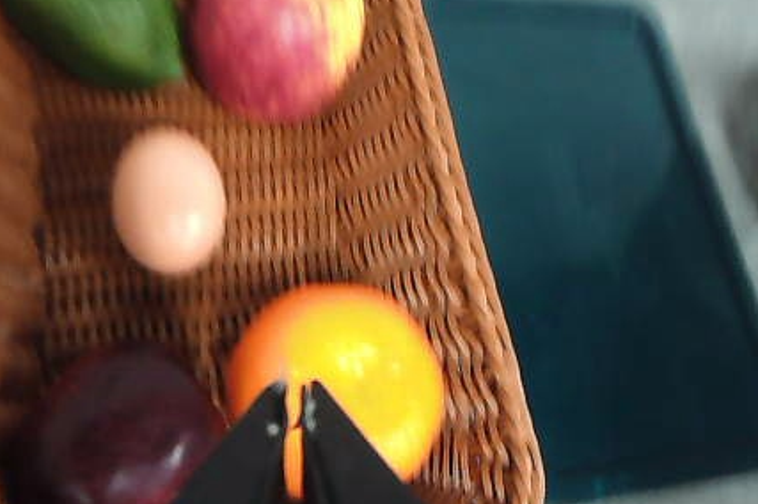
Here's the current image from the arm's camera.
In a horizontally flipped print of this photo, which half, left or right, should you tell a friend to check for the egg seen at (169, 199)? Return JSON. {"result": "right"}
Looking at the front of a transparency of this image, is the apple on the left or right of the dark purple fruit seen at (110, 442)? Return JSON. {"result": "right"}
If the dark purple fruit seen at (110, 442) is going to bump into the apple by moving sideways, it has to move which way in the picture, left or right? Return JSON. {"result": "right"}
If the image is covered over from the top downward, is the egg seen at (169, 199) hidden before the dark purple fruit seen at (110, 442)? Return JSON. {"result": "yes"}
If you swept your gaze across the photo from one side edge to the other, which edge, right or left, should you start from to reach the egg seen at (169, 199) as late as possible? Return JSON. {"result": "right"}
Using clock directions with 12 straight ahead, is the green avocado nearer 9 o'clock or 3 o'clock for someone in front of the camera facing it? Return JSON. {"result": "3 o'clock"}
